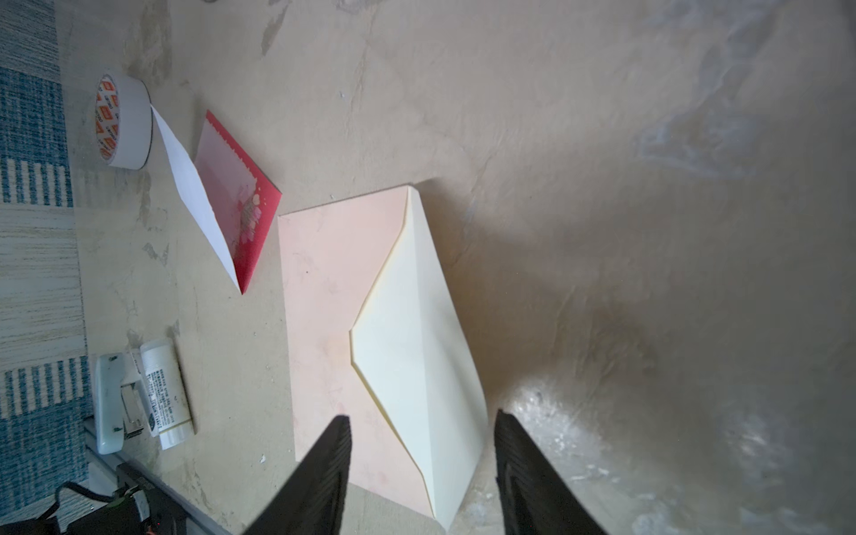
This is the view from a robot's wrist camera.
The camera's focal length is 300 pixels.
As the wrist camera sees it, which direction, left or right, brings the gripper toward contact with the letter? Left
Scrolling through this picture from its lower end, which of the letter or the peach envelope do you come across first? The peach envelope
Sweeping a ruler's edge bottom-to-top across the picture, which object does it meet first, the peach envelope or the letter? The peach envelope
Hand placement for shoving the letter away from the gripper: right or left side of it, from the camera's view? Right
